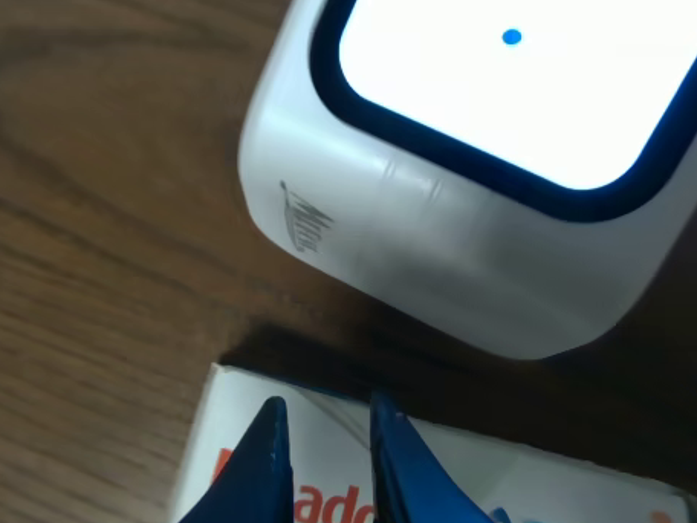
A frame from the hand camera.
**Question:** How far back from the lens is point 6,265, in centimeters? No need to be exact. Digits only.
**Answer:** 16

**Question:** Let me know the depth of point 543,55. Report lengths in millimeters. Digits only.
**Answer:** 92

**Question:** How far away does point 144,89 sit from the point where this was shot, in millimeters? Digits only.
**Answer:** 173

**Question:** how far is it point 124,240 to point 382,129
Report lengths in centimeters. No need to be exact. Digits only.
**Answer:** 11

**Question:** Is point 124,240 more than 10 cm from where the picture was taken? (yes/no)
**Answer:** Yes.

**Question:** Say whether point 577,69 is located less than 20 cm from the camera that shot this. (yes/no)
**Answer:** Yes.

